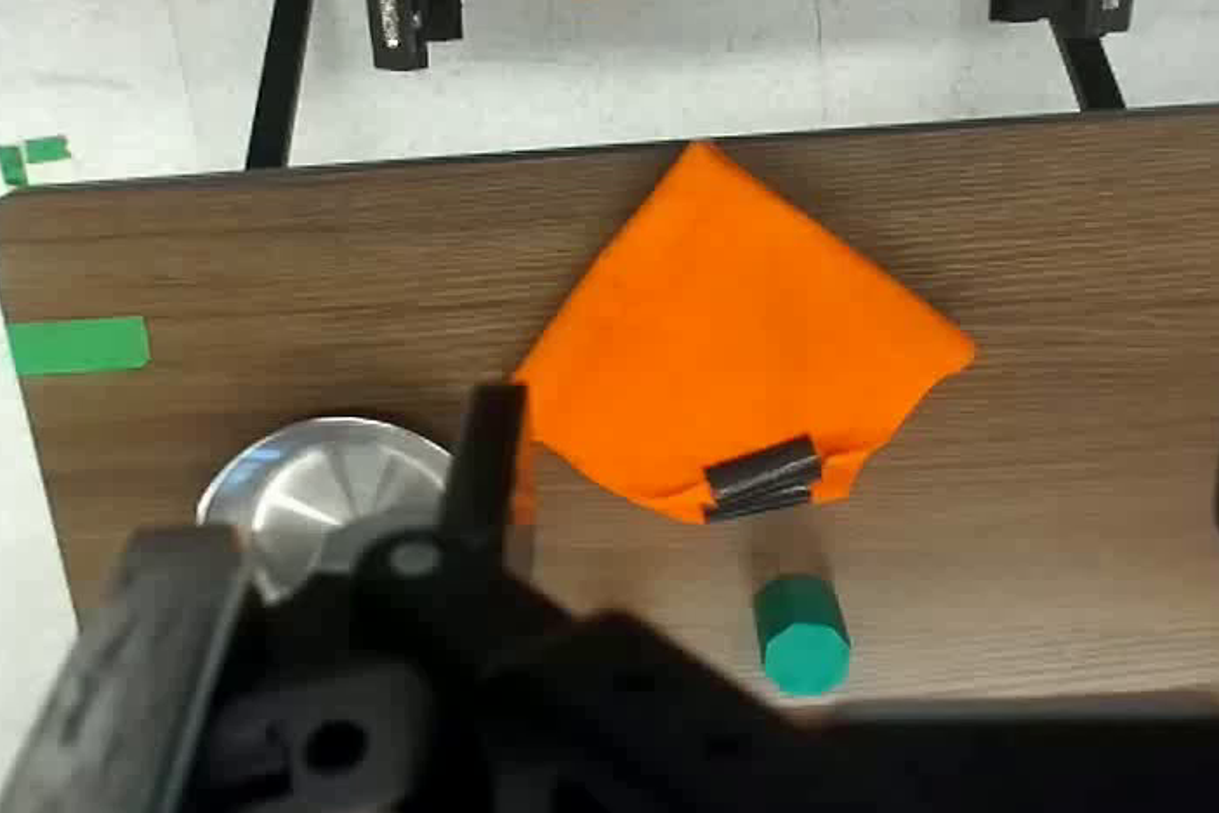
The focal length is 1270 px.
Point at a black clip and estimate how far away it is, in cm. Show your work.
Pixel: (766, 476)
Edge pixels: (714, 499), (821, 463)
Apparent size = √((821 - 714)² + (499 - 463)²) = 113 px
Physical size ≈ 5.0 cm
Distance from the camera = focal length · physical size / apparent size = 1270 · 5.0 / 113 = 56.2 cm
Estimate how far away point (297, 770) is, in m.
0.112
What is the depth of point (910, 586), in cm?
60.8
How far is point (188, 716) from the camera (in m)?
0.092
